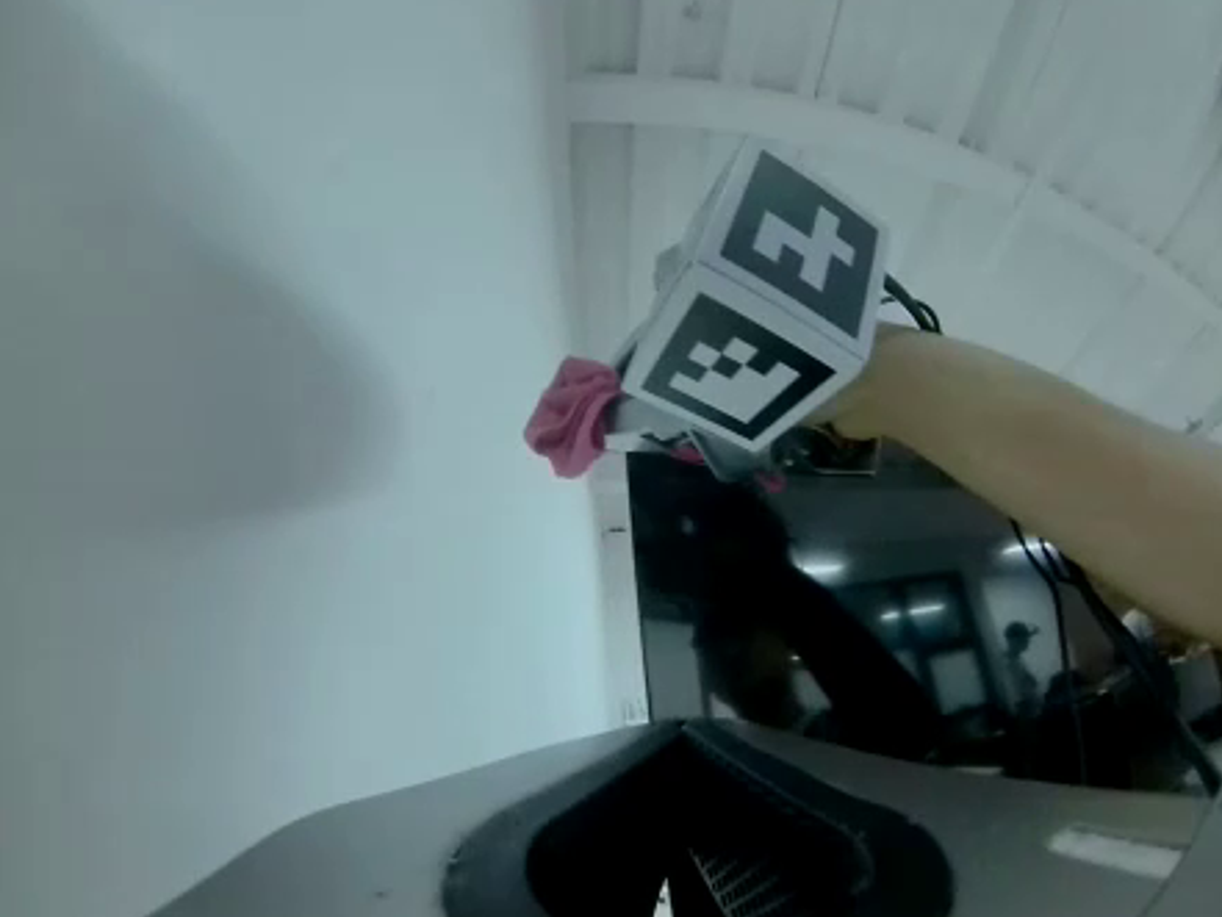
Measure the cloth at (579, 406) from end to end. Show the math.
True span ≈ 7.1 cm
Opposite edges: (552, 462), (601, 363)
Span in the image = sqrt((601 - 552)^2 + (462 - 363)^2) = 110 px
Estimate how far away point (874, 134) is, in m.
0.932
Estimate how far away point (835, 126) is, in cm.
92.1
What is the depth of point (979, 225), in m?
1.202
